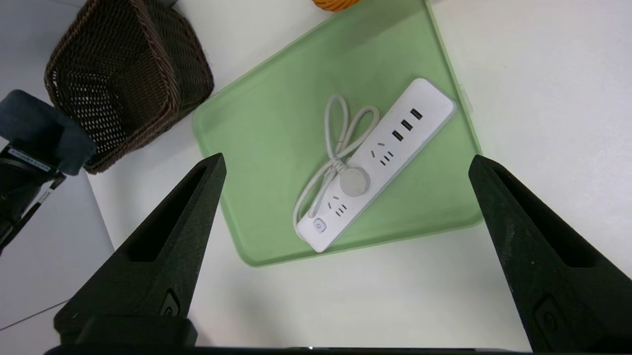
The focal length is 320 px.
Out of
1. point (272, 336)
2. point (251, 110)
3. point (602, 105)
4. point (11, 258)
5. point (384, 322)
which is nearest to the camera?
point (602, 105)

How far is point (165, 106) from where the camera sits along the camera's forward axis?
40.2 centimetres

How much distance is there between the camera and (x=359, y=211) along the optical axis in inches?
14.46

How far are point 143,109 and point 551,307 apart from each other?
0.64 meters

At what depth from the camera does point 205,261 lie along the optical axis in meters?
0.58

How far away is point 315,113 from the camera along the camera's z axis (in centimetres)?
40.7

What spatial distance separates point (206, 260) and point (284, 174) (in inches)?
10.06

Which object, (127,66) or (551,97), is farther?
(127,66)

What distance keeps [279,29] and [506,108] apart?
0.29 m

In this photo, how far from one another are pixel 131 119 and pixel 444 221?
0.56 metres

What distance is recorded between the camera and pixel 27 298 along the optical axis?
61.7 centimetres

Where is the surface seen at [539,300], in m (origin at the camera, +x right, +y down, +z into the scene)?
(0.054, 0.029, 0.077)

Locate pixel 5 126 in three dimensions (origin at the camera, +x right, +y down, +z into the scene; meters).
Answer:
(-0.353, -0.060, 0.358)

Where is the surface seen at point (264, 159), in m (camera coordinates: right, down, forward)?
(-0.079, -0.030, 0.463)

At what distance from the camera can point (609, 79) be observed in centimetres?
26.3

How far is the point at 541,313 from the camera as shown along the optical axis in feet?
0.25

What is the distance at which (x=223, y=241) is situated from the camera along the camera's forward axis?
54.7cm

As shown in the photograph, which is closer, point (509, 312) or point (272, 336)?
point (509, 312)

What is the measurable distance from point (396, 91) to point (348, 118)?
0.206 ft

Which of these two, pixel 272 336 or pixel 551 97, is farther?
pixel 272 336

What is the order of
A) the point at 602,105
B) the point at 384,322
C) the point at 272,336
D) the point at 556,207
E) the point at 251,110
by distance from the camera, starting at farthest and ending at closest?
the point at 272,336, the point at 251,110, the point at 384,322, the point at 556,207, the point at 602,105

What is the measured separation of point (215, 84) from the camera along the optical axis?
0.49 meters

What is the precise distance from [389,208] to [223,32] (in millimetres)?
342
